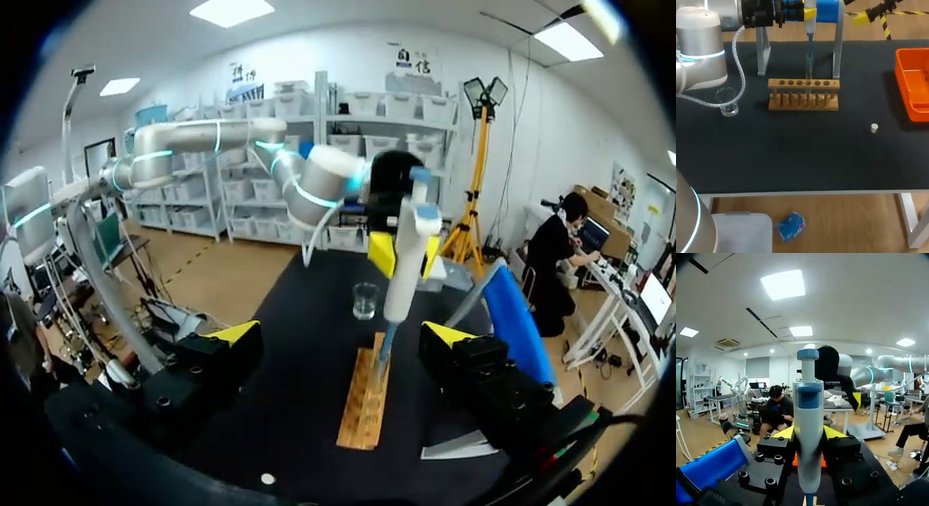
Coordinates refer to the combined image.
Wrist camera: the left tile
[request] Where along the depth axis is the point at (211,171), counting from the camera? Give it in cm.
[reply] Around 223.5 centimetres.
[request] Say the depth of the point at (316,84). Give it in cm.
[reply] Maybe 151.7 centimetres.
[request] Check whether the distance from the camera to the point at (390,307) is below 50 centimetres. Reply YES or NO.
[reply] YES
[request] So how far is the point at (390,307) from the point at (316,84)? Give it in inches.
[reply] Around 77.4 inches, point to point.
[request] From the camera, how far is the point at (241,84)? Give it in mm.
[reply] Maybe 2022 millimetres.
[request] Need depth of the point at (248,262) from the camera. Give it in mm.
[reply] Around 2125 millimetres.
